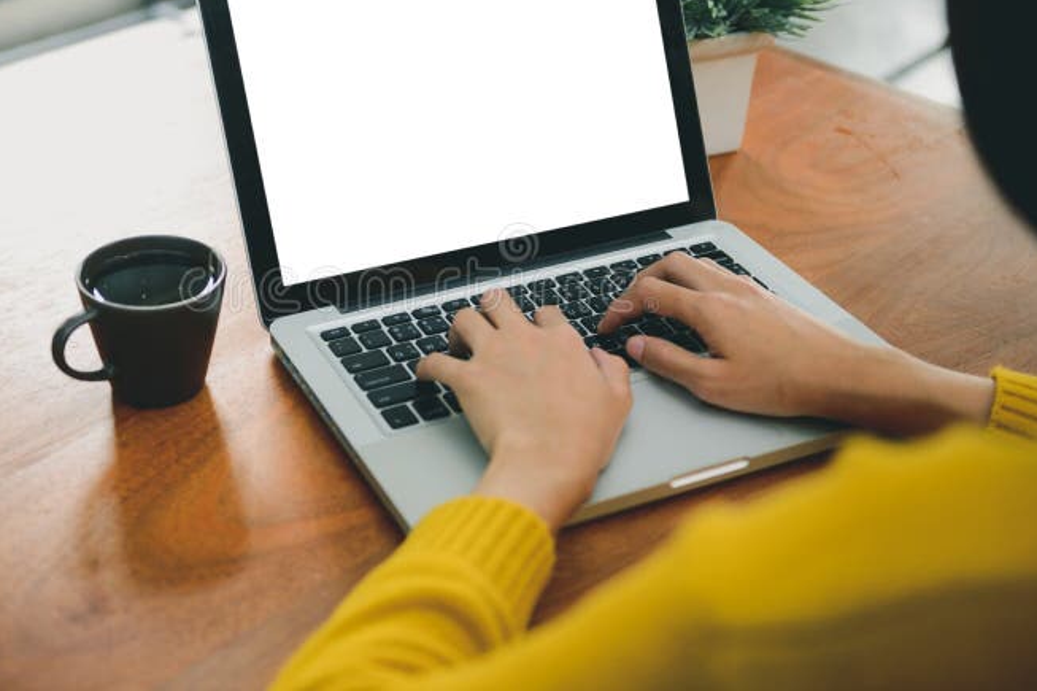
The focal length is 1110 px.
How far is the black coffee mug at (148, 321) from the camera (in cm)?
72.6
